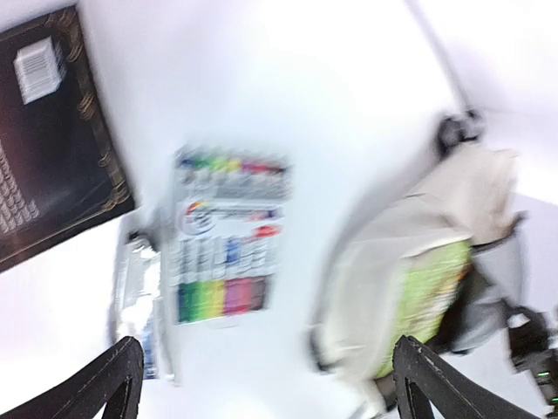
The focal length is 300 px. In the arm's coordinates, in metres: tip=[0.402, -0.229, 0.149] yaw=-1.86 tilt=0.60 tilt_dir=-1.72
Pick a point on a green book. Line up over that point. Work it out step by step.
Green book: at (427, 298)
Going straight down, the gripper lands at: (160, 217)
Offset right in the picture ≈ 0.274 m
Offset up in the picture ≈ -0.150 m
Picture right, in the arm's axes = (cos(yaw), sin(yaw)) = (cos(-1.86), sin(-1.86)) = (-0.285, -0.958)
Picture up, in the arm's axes = (-sin(yaw), cos(yaw)) = (0.958, -0.285)
Move = offset right × picture right + offset up × picture up = 0.274 × (-0.285, -0.958) + (-0.150) × (0.958, -0.285) = (-0.222, -0.220) m
Target = tip + move = (0.402, -0.229) + (-0.222, -0.220) = (0.180, -0.449) m
Length of the move = √((-0.222)² + (-0.220)²) = 0.313 m
Lined up to begin with (within 0.02 m)? 0.313 ≥ 0.02, so no
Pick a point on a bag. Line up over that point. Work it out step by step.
Bag: at (418, 219)
Going straight down, the gripper lands at: (160, 217)
Offset right in the picture ≈ 0.246 m
Offset up in the picture ≈ -0.042 m
Picture right, in the arm's axes = (cos(yaw), sin(yaw)) = (cos(-1.86), sin(-1.86)) = (-0.285, -0.958)
Picture up, in the arm's axes = (-sin(yaw), cos(yaw)) = (0.958, -0.285)
Move = offset right × picture right + offset up × picture up = 0.246 × (-0.285, -0.958) + (-0.042) × (0.958, -0.285) = (-0.110, -0.224) m
Target = tip + move = (0.402, -0.229) + (-0.110, -0.224) = (0.292, -0.453) m
Length of the move = √((-0.110)² + (-0.224)²) = 0.250 m
Lined up to begin with (within 0.02 m)? 0.250 ≥ 0.02, so no
